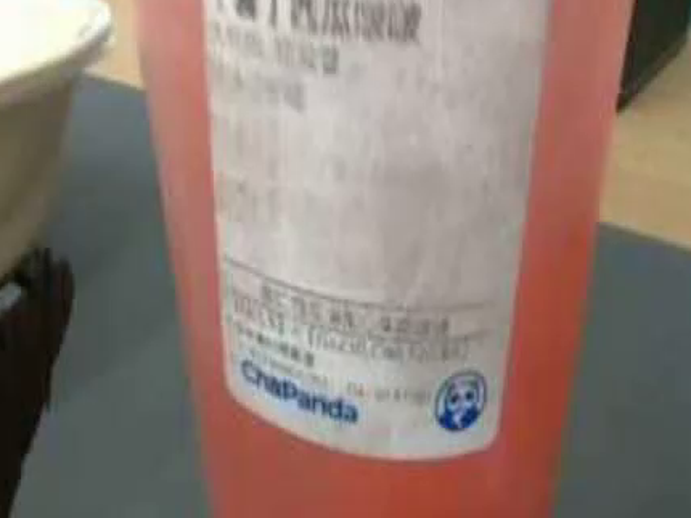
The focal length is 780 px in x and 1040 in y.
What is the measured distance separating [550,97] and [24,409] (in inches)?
2.97

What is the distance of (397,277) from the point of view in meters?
0.091

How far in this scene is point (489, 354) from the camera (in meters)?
0.098

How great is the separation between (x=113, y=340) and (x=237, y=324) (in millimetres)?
163

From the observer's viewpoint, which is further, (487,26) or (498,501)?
(498,501)

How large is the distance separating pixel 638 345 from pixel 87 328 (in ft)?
0.581

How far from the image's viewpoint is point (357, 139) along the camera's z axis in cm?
8.5

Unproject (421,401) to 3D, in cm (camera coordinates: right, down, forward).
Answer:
(0.9, 1.3, 9.8)

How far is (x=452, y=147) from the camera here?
0.277 ft

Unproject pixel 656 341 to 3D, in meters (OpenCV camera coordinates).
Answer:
(0.097, 0.019, 0.244)

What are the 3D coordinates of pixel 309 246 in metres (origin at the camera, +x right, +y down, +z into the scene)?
(-0.004, -0.001, 0.091)

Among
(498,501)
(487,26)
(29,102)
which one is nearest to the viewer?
(487,26)

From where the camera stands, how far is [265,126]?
8.7 centimetres

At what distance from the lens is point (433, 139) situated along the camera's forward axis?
8.4 cm

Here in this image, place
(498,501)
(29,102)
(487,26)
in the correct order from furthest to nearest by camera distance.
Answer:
(29,102) > (498,501) > (487,26)

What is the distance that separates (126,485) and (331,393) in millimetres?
122

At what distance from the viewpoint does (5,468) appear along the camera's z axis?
100 mm

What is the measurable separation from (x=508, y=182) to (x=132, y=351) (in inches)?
7.17

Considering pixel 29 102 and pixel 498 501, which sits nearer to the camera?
pixel 498 501

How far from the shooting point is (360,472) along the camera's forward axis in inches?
4.05

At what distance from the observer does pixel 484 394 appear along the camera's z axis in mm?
101

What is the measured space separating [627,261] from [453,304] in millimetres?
205
